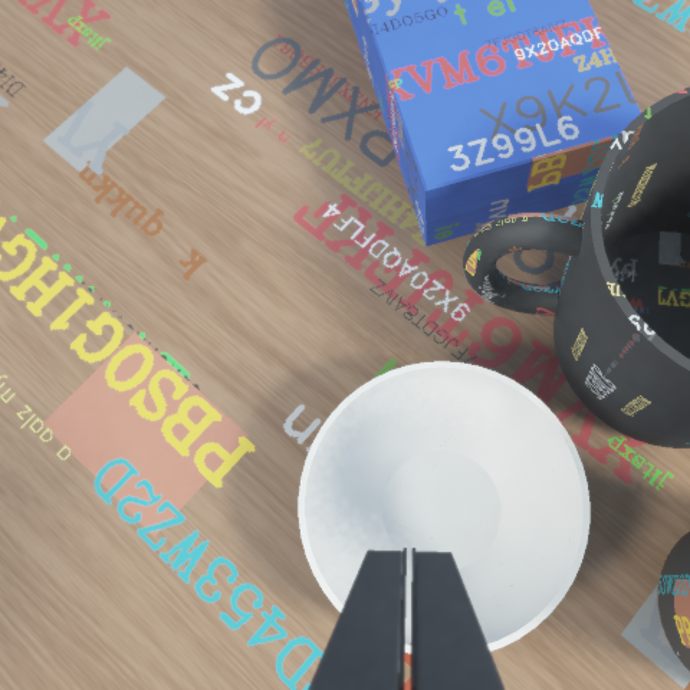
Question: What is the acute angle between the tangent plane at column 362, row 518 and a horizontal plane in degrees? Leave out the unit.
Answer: 40

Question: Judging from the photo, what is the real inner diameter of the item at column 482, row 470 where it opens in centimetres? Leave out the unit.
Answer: 8.0

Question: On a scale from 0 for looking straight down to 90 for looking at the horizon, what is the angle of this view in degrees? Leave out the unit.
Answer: 19

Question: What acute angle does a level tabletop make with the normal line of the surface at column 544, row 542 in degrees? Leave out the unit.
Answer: 42

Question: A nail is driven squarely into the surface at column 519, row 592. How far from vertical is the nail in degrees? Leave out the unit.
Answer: 51

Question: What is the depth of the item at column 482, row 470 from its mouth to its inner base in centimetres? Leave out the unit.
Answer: 2.6

